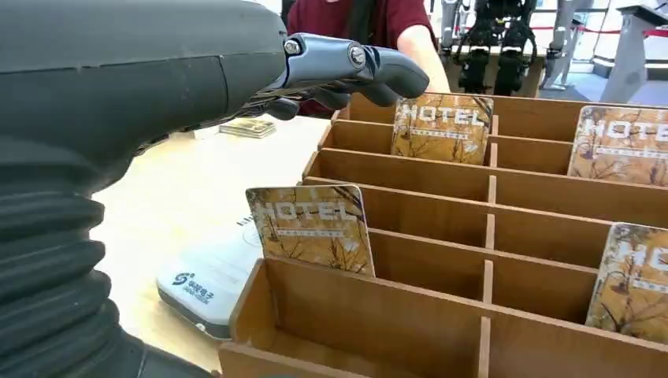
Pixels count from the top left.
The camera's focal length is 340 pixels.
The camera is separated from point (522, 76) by 160.4 cm.
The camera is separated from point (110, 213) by 34.3 cm.
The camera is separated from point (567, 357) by 12.8 cm.
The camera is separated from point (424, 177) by 19.4 cm.
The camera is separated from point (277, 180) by 40.5 cm.
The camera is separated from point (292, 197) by 14.8 cm.
